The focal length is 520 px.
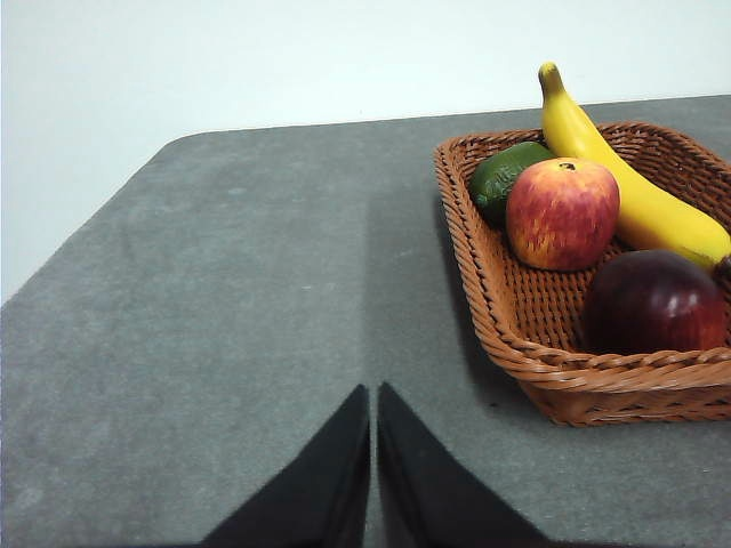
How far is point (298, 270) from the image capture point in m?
0.396

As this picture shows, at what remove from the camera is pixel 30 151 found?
2.368ft

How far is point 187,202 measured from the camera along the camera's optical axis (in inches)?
20.49

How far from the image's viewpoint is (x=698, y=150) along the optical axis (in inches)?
14.95

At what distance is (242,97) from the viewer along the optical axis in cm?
69.1

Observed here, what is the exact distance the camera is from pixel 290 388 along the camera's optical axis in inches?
11.43

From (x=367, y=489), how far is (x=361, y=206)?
388mm

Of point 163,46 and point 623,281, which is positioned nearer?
point 623,281

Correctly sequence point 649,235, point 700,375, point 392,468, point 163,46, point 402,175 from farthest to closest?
1. point 163,46
2. point 402,175
3. point 649,235
4. point 700,375
5. point 392,468

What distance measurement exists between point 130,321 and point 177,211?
0.176 m

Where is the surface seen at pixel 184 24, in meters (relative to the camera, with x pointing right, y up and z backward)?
(-0.234, 0.309, -0.643)

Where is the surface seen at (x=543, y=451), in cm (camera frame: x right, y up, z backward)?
(7.9, -8.3, -24.4)

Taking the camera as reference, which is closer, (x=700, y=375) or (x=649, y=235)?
(x=700, y=375)

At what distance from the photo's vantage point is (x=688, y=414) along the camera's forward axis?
0.804ft

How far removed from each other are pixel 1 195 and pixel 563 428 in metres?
0.825

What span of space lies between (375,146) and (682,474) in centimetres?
48.6

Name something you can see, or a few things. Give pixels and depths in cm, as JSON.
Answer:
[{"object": "wicker basket", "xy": [504, 324], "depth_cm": 22.6}]

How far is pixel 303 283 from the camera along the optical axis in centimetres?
38.0
